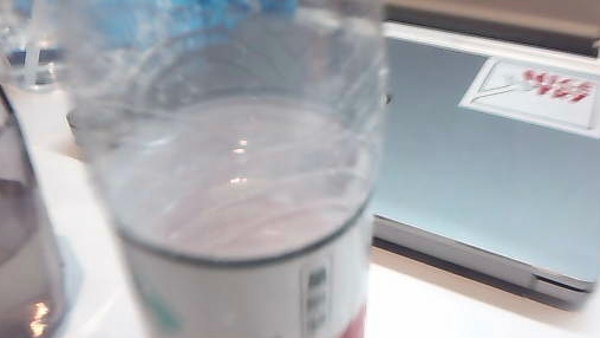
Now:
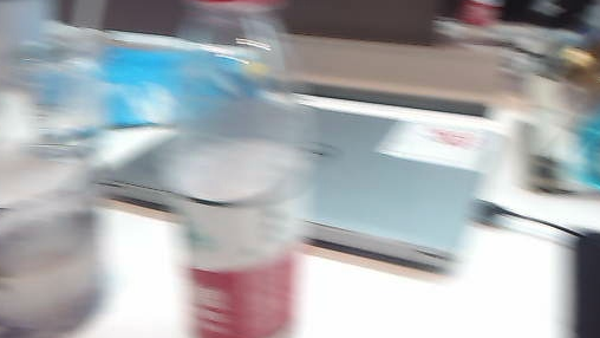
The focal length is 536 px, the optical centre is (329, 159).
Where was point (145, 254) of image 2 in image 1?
hidden
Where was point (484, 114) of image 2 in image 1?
[587, 52]
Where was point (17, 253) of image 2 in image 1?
out of view
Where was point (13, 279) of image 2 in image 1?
out of view
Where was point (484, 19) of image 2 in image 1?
out of view
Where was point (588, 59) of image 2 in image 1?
out of view
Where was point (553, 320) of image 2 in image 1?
out of view
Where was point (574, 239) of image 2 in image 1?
out of view
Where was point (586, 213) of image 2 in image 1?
out of view
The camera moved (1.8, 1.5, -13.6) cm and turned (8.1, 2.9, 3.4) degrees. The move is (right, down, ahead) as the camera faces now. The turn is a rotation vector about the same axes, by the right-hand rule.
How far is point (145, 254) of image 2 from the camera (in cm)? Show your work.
Same point in image 1: hidden, so can't triangulate
Estimated depth ≈ 40.5 cm
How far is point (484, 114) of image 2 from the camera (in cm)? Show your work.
Same point in image 1: (587, 52)
Lens distortion: small
Corrected for the turn = (587, 52) rotated by (-8.1, -2.9, -3.4) degrees = (545, 117)
Shift in x = 545 − 484 = 61 px
Pixels from centre = 545 − 329 = 216 px
Depth = (focal length × move right − pixels from centre × move ahead) ÷ shift = (536 × 1.8 − 216 × (-13.6)) ÷ 61 = (964.8 − (-2937.6)) ÷ 61 = 3902.4 ÷ 61 = 64.0 cm
